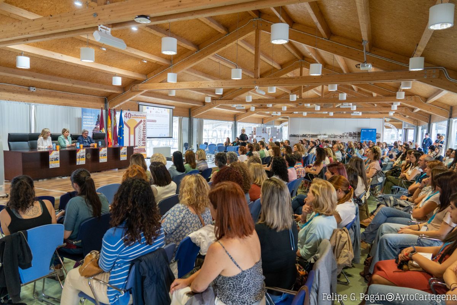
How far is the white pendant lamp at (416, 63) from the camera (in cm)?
591.0
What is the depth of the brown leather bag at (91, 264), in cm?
198.8
